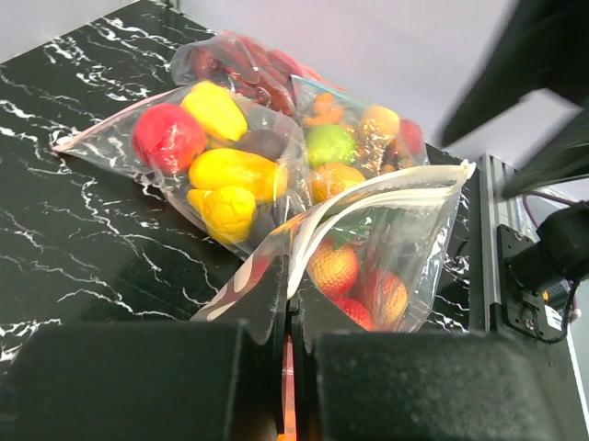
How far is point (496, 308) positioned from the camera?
19.81 inches

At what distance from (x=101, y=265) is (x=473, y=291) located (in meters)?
0.478

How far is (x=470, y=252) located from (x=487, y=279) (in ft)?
0.159

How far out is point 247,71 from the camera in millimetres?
523

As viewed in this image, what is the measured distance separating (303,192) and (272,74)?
241mm

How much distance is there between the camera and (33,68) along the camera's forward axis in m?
0.475

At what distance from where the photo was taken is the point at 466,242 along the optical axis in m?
0.571

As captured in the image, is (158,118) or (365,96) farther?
(365,96)

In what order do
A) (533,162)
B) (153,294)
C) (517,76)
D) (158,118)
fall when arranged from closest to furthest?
(533,162)
(517,76)
(153,294)
(158,118)

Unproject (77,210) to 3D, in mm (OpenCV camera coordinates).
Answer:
(-233, -14, 380)

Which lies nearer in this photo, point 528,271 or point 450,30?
point 528,271

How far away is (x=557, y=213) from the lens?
47.0 cm

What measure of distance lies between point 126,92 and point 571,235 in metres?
0.628

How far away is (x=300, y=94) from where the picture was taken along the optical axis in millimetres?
566

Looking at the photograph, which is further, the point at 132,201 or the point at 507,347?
the point at 132,201

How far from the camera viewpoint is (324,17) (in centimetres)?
66.6

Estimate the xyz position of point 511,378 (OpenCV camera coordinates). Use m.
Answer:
(0.020, 0.014, 0.033)

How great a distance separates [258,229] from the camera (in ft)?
1.291

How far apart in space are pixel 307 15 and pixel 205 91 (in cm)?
33.7

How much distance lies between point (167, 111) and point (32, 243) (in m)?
0.194

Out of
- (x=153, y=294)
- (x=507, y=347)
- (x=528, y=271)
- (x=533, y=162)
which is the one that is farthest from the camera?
(x=528, y=271)

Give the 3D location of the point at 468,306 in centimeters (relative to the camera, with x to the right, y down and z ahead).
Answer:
(23.9, 11.4, 49.3)

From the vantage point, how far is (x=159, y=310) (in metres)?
0.349
